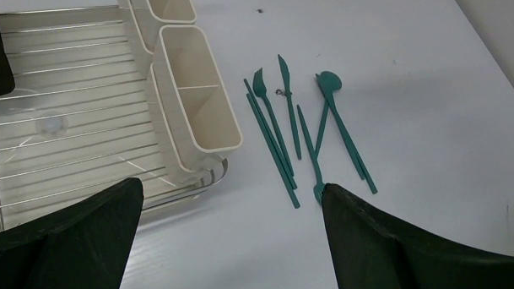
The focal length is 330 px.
### After mirroring the image top-to-bottom, on which side of the gripper, right or left, would the knife at pixel (284, 68) sit?
Right.

### A gripper heading camera-right to come level with the knife at pixel (284, 68) halts here. Which error is this, stopped short or overshot?
Stopped short.

